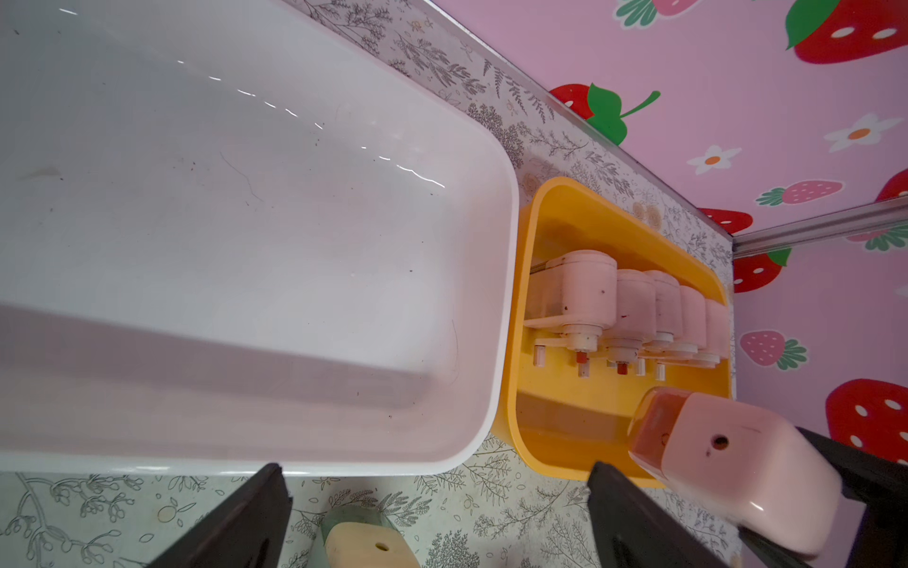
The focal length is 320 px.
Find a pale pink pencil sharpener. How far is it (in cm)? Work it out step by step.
Pixel: (720, 448)
Edges: (713, 512), (763, 409)
Size in pixels = sqrt((763 - 713)**2 + (512 - 409)**2) = 114 px
Actual size ~ 6.2 cm
Distance = focal length * actual size / size in pixels = 320 * 6.2 / 114 = 17.4 cm
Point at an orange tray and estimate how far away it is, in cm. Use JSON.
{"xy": [563, 417], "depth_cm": 34.8}
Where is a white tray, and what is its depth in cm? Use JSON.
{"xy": [257, 263], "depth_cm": 23.4}
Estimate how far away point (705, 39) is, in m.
0.351
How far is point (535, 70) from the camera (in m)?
0.418
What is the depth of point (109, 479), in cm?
18.7
